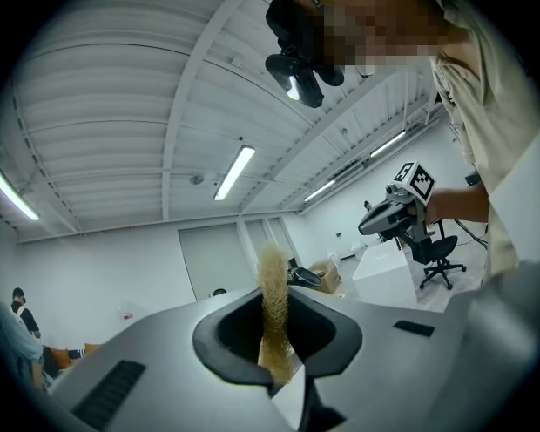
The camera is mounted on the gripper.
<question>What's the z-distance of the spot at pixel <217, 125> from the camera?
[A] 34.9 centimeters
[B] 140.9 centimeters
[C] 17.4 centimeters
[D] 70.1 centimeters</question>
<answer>B</answer>
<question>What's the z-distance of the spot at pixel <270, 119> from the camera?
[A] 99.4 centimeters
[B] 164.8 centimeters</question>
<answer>B</answer>
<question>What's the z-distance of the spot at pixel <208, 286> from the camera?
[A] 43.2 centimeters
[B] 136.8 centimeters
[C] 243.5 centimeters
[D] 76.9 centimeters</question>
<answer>C</answer>
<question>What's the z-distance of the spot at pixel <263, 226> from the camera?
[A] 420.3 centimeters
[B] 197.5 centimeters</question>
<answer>A</answer>
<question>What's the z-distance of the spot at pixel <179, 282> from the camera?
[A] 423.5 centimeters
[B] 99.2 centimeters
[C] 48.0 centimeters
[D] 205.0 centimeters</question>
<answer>D</answer>
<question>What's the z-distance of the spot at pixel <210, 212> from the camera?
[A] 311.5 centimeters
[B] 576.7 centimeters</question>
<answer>A</answer>
